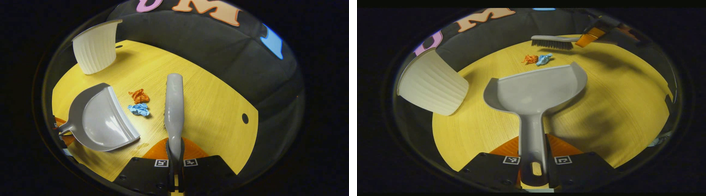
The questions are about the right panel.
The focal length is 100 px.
> What's the distance to the grey dustpan at (537,88) from the camera position?
(a) 29.9 cm
(b) 20.4 cm
(c) 64.1 cm
(d) 43.8 cm
(b)
> How far away does pixel (525,60) sit from the point where this was shot?
(a) 15.9 cm
(b) 28.5 cm
(b)
> I'd like the distance from the camera to pixel (563,70).
(a) 21.9 cm
(b) 47.7 cm
(a)
